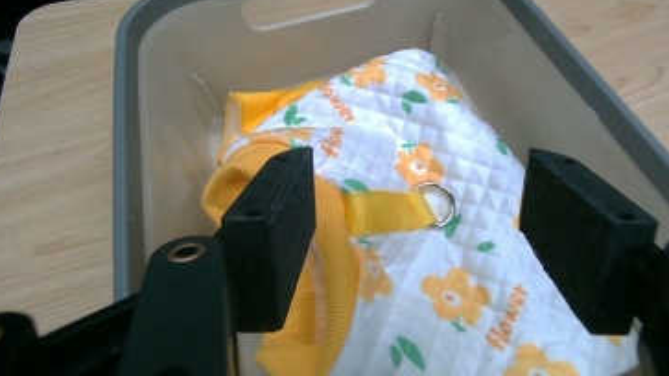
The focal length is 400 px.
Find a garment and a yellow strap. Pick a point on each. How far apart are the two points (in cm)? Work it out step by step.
Garment: pixel (456, 308), depth ~ 17.4 cm
Yellow strap: pixel (382, 212), depth ~ 18.1 cm
Difference in the image plane ~ 5.2 cm
Depth difference = 18.1 - 17.4 = 0.7 cm
Total distance = sqrt(difference in the image plane**2 + depth difference**2) = sqrt(5.2**2 + 0.7**2) = 5.2 cm
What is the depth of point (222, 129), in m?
0.247
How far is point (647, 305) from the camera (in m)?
0.069
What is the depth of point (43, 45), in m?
0.299
